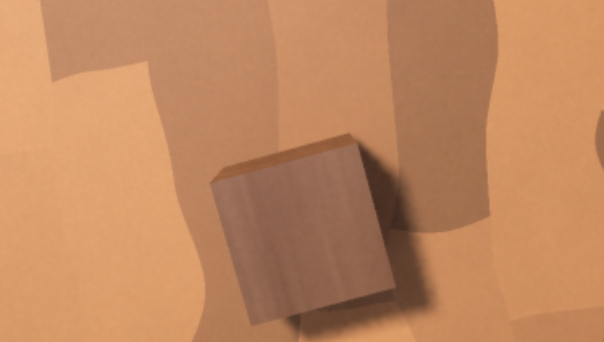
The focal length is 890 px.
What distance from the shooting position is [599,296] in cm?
30.5

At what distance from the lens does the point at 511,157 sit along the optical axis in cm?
29.9

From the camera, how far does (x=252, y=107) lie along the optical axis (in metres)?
0.298

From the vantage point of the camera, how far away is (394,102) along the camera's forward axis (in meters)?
0.298

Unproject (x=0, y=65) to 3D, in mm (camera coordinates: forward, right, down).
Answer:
(297, -99, -35)

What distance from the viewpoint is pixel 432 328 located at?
1.004ft

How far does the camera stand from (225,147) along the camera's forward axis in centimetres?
29.9

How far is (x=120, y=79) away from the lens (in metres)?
0.297

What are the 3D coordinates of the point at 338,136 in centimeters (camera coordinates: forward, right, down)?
(29.7, 1.2, -1.2)

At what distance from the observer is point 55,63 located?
297 mm

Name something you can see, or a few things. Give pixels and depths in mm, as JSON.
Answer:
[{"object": "cube", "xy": [302, 229], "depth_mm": 258}]
